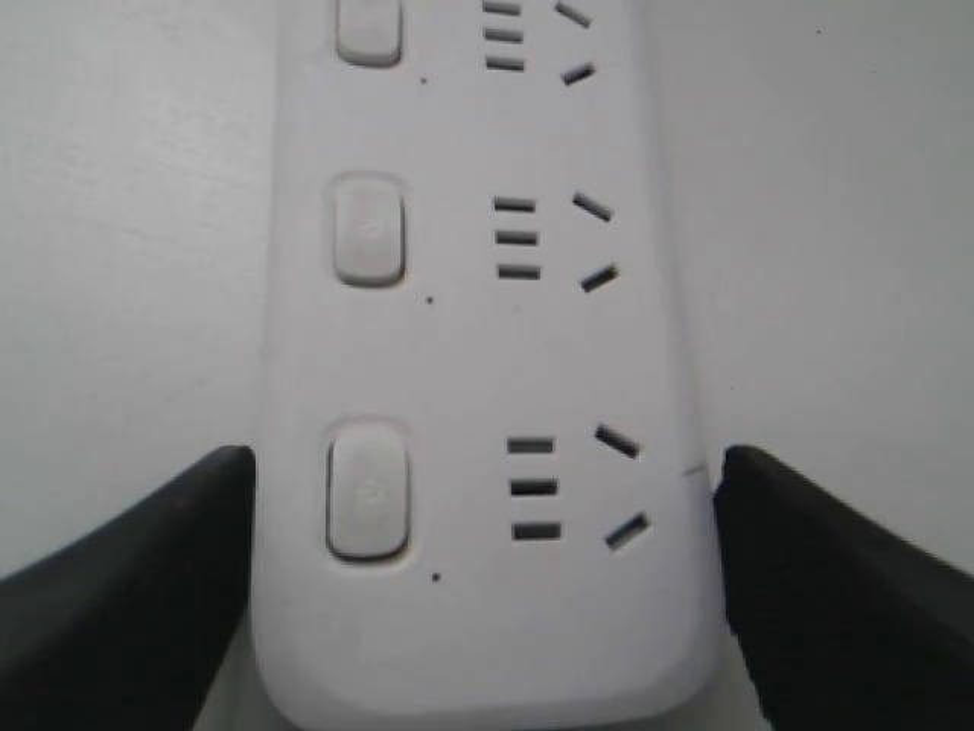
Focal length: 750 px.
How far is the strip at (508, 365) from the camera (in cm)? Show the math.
Physical size ≈ 7.0 cm
Edges: (265, 365), (691, 365)
Size in the image = 691 - 265 = 426 px
Depth = focal length · physical size / size in the image = 750 · 7.0 / 426 = 12.3 cm
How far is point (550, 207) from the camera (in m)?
0.129
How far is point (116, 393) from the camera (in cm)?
13.0
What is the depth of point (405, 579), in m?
0.104
